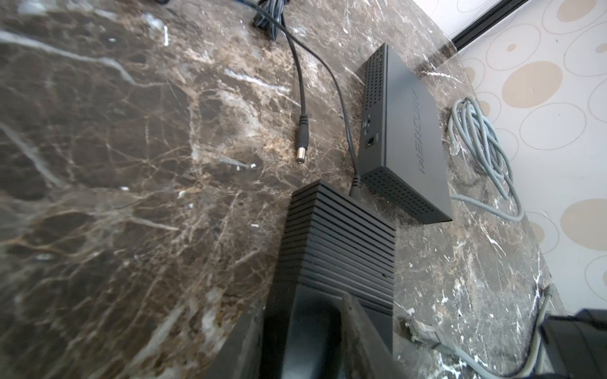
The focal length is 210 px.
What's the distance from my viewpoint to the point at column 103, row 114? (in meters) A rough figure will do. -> The camera is 0.09 meters from the point at column 103, row 114.
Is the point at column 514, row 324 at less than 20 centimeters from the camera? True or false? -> False.
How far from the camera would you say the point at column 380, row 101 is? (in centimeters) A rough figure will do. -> I'd estimate 19 centimeters.
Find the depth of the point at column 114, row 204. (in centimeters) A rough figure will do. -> 8 centimeters or so.
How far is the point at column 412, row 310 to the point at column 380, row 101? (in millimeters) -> About 166 millimeters apart.
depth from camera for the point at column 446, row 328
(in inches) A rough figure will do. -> 7 inches from the camera.
